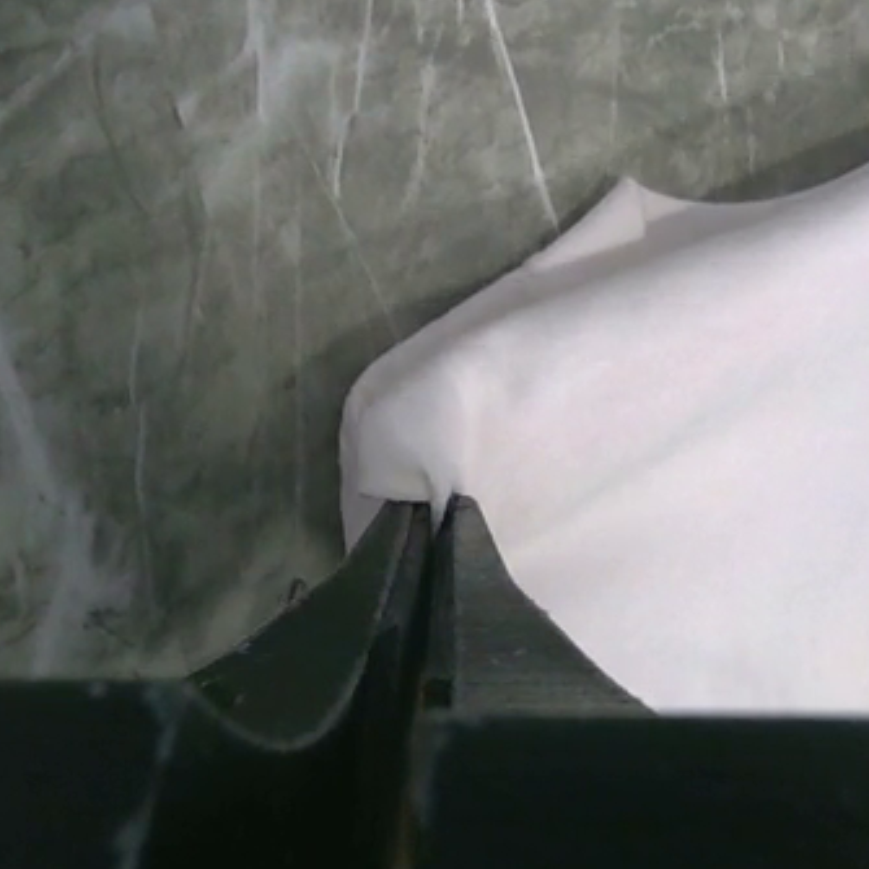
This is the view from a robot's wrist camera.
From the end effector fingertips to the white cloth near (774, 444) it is 10.2 centimetres.
